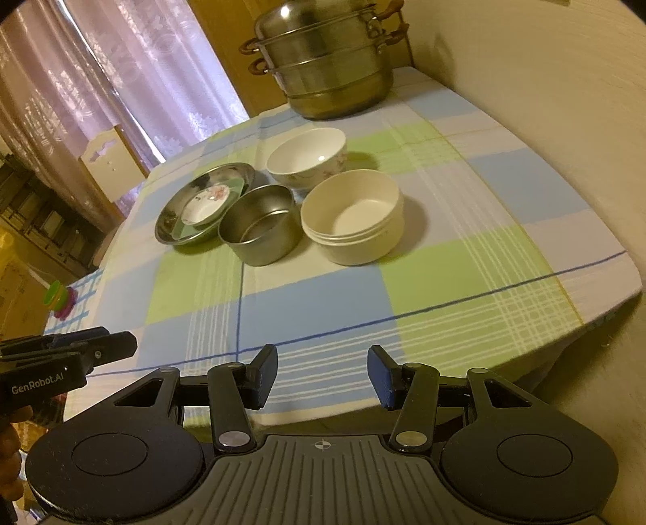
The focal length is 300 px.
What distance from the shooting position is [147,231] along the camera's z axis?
0.579m

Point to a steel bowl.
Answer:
(259,230)

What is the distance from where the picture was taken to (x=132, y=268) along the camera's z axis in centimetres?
51.7

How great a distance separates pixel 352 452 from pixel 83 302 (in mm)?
1516

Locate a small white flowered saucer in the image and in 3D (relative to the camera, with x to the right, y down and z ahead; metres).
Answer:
(202, 206), at (-0.227, -0.140, 0.534)

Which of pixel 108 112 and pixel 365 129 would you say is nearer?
pixel 365 129

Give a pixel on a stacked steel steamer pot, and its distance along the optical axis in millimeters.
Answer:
[323, 61], 470 millimeters

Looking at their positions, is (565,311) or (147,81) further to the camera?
(147,81)

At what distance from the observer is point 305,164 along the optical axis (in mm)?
452

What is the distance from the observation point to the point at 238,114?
5.029 feet

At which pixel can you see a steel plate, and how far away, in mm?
[172, 220], 523 mm

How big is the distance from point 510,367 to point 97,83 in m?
2.103

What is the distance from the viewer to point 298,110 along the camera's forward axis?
1.984ft

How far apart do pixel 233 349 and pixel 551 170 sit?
488mm

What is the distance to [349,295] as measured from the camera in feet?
1.046

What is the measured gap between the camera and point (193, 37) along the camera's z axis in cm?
111.0

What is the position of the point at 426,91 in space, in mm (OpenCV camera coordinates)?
(236, -426, 557)

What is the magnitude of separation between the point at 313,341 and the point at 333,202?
0.183 m

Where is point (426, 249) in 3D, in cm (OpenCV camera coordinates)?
(11.5, -3.3, 31.8)

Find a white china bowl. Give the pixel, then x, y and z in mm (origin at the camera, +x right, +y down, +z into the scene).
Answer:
[307, 156], at (-23, -196, 452)

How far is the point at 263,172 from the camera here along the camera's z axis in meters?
0.546

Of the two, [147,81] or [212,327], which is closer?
[212,327]
